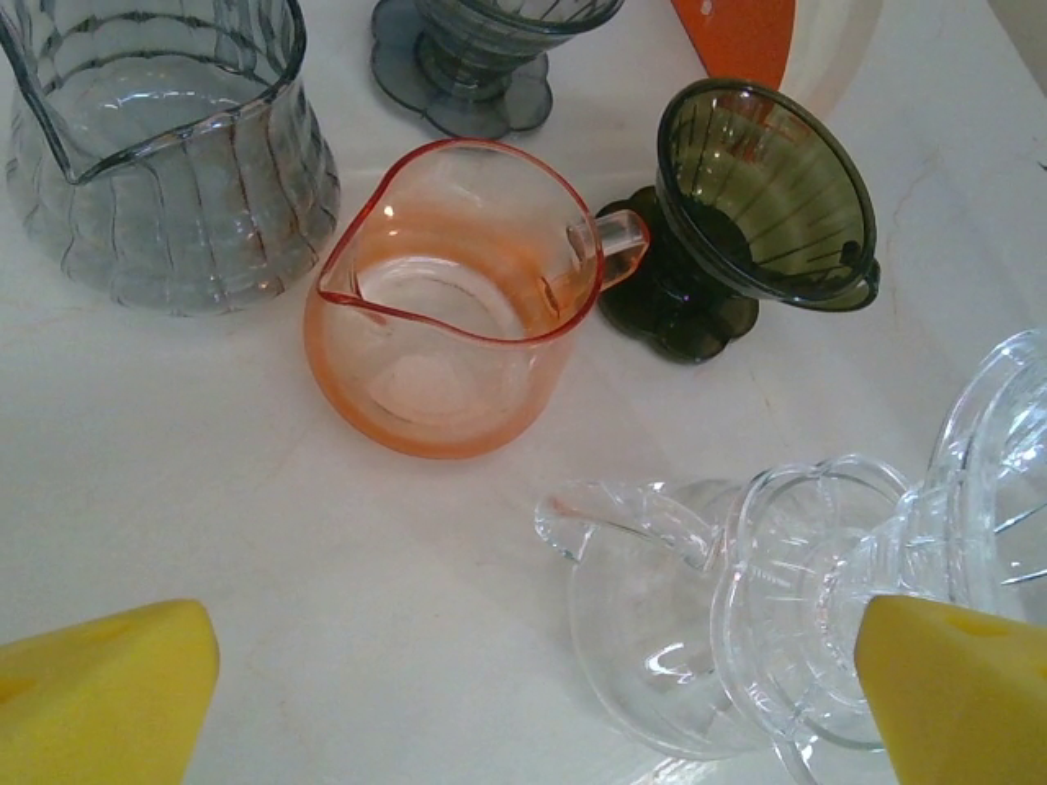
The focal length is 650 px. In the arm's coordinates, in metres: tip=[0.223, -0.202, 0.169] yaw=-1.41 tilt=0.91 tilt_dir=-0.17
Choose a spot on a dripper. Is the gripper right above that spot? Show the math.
Dripper: pixel (722, 592)
Where the gripper would land: (372, 648)
Offset right in the picture ≈ 0.078 m
Offset up in the picture ≈ 0.013 m
Picture right, in the arm's axes = (cos(yaw), sin(yaw)) = (cos(-1.41), sin(-1.41)) = (0.160, -0.987)
Picture up, in the arm's axes = (-sin(yaw), cos(yaw)) = (0.987, 0.160)
Move = offset right × picture right + offset up × picture up = 0.078 × (0.160, -0.987) + 0.013 × (0.987, 0.160) = (0.025, -0.075) m
Target = tip + move = (0.223, -0.202) + (0.025, -0.075) = (0.248, -0.277) m
Length of the move = √(0.025² + (-0.075)²) = 0.079 m
Lined up (within 0.02 m)? 0.079 ≥ 0.02, so no
